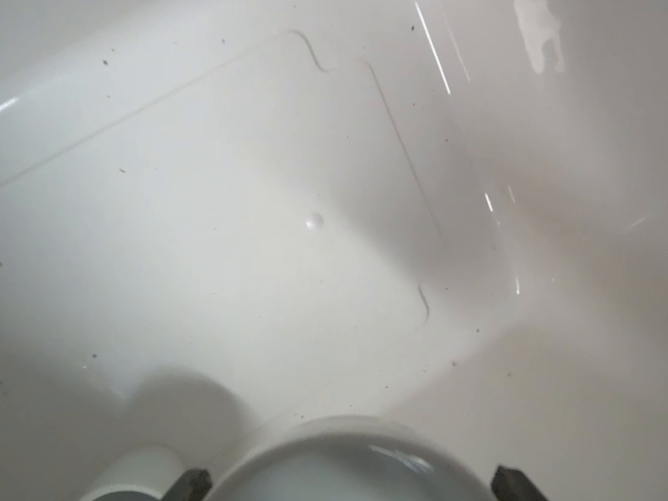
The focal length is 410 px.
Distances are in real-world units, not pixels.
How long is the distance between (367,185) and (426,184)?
2.9 centimetres

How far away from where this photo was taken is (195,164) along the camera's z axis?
6.78 inches

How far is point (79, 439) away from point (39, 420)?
0.057ft

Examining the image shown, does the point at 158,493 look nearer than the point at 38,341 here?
Yes

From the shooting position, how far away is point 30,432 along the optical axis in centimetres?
18.0

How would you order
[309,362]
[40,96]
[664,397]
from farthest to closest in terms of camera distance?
1. [309,362]
2. [40,96]
3. [664,397]

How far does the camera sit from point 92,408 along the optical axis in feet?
0.60

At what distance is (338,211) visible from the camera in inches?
7.30

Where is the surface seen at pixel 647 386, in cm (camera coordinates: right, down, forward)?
(11.5, 4.6, 14.2)

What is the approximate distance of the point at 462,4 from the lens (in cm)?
17.9

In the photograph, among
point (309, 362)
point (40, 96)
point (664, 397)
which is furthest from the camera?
point (309, 362)

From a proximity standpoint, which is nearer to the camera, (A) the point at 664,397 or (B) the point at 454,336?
(A) the point at 664,397

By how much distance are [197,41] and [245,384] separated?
0.14 m

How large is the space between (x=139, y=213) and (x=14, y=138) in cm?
4.9

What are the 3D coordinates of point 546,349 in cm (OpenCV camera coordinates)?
(9.9, 4.3, 18.4)

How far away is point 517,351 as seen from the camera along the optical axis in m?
0.19

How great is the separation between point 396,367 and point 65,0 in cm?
19.7

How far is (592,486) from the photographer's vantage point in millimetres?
133

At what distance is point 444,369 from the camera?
0.21m

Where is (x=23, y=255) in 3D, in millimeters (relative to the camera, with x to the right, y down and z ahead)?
(-122, 2, 168)

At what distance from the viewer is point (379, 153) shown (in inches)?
7.25

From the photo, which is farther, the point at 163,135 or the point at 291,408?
the point at 291,408

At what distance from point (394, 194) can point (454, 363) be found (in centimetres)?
9.0
